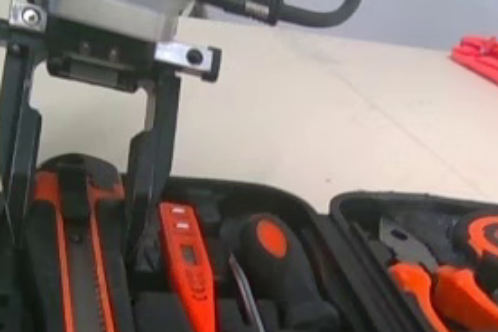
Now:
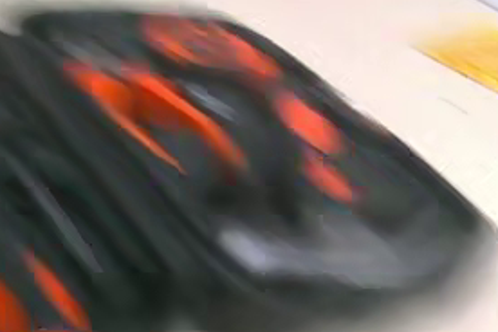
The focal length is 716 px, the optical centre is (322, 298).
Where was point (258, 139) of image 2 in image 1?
out of view
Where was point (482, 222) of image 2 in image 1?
out of view
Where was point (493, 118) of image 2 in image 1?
out of view
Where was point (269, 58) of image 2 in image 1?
out of view
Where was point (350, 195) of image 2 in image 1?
out of view
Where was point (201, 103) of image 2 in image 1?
out of view
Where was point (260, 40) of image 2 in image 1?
out of view
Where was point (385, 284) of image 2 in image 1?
out of view
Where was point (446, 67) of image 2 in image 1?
out of view
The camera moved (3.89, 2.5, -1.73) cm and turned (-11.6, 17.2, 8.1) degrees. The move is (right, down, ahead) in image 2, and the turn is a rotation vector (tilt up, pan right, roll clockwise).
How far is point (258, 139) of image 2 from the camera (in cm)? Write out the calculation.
Match in image 1: out of view, so can't triangulate
Depth ≈ 34.5 cm
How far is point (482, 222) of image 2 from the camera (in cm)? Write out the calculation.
Match in image 1: out of view, so can't triangulate
Depth ≈ 34.0 cm
